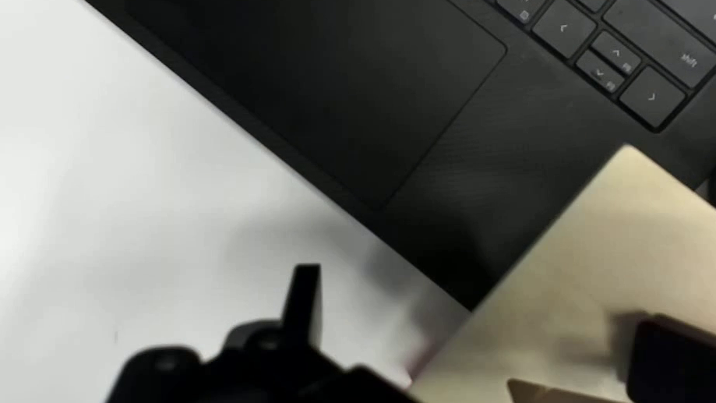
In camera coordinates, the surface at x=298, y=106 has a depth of 25.4 cm.
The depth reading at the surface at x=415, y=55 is 24.1 cm.
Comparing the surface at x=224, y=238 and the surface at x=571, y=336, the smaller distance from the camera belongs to the surface at x=571, y=336.
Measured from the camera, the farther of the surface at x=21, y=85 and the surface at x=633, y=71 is the surface at x=21, y=85.
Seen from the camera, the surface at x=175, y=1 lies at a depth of 25.8 cm.
